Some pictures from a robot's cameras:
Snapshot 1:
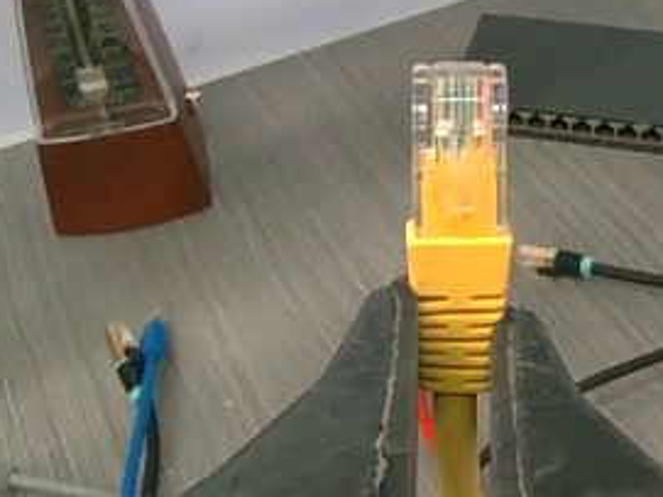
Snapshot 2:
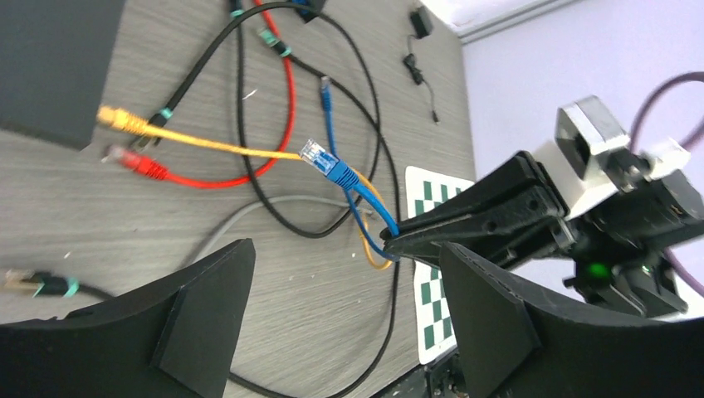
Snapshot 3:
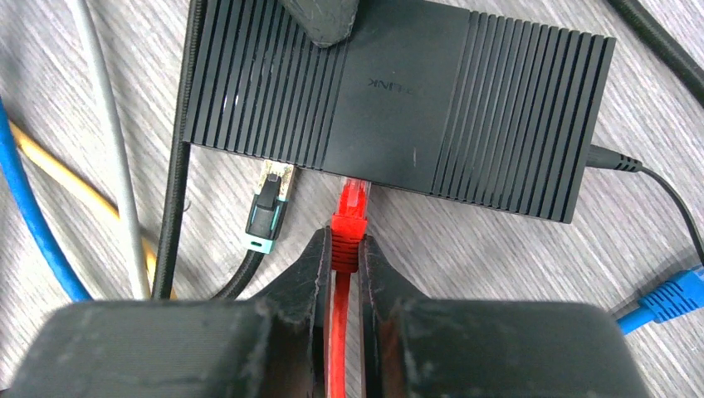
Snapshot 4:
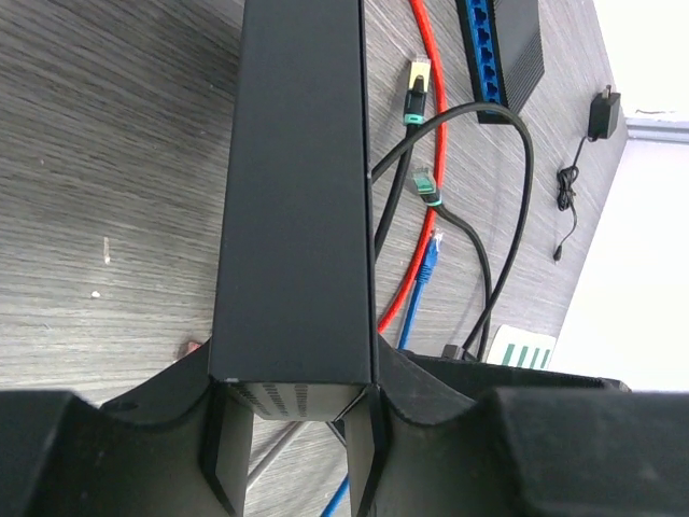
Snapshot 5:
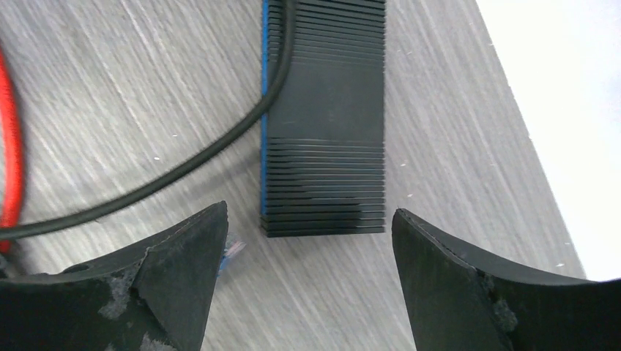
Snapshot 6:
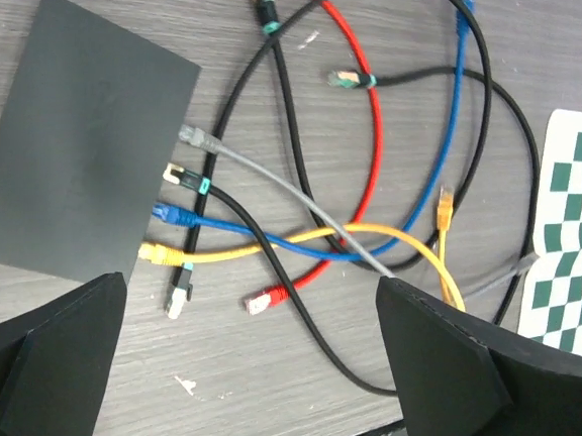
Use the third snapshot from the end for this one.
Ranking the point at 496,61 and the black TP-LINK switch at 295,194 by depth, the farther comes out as the point at 496,61.
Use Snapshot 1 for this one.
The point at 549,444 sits 9.1 cm from the camera.
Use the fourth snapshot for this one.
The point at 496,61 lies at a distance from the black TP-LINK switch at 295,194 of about 30.6 cm.
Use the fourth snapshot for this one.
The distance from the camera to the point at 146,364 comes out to 20.1 cm.
